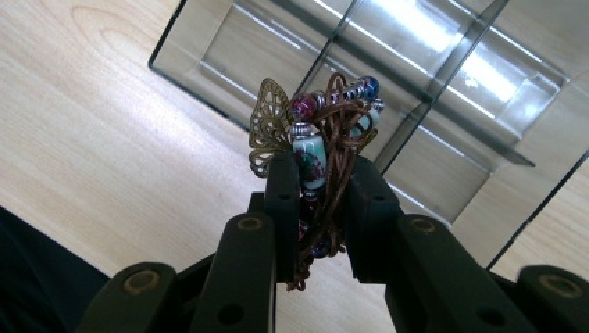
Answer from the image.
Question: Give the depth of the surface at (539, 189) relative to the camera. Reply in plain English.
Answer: 6.9 in.

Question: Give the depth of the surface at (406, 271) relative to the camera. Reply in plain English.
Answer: 2.6 in.

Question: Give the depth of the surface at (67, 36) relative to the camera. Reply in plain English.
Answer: 7.1 in.

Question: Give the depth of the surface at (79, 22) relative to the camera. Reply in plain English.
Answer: 7.0 in.

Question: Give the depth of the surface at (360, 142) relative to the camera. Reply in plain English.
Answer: 3.5 in.

